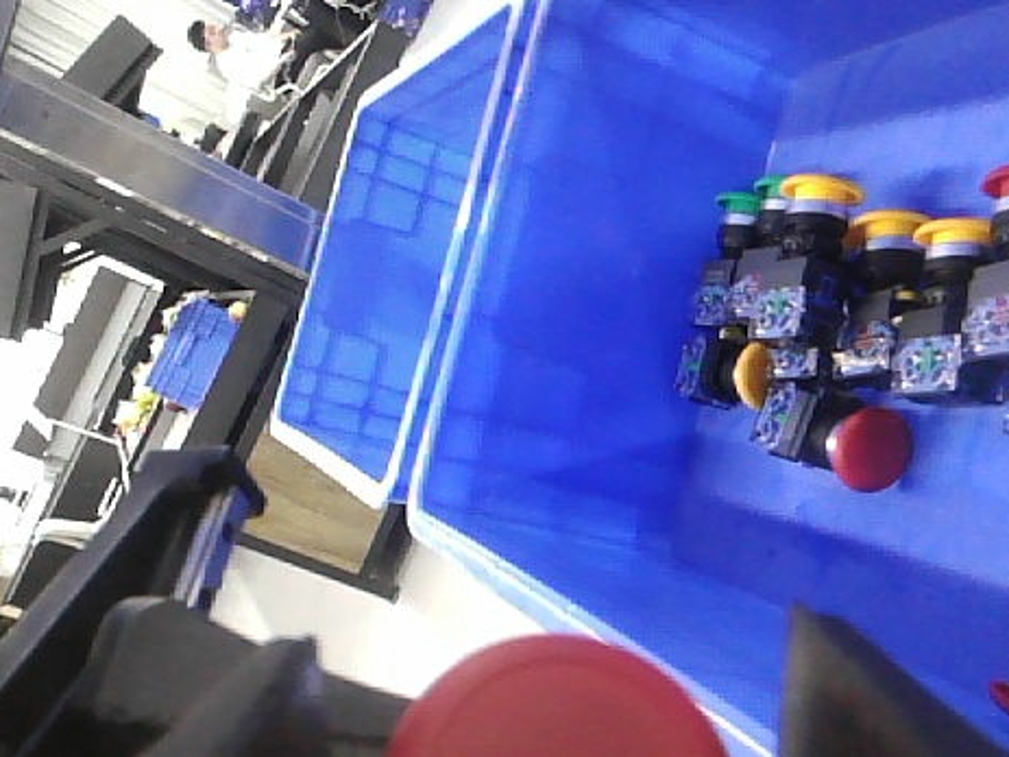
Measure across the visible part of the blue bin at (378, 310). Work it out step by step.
Real size ≈ 31.9 cm
Edges: (334, 477), (447, 51)
Apparent size = √((447 - 334)² + (477 - 51)²) = 441 px
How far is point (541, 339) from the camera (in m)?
0.588
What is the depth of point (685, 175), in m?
0.615
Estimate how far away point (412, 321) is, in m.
1.009
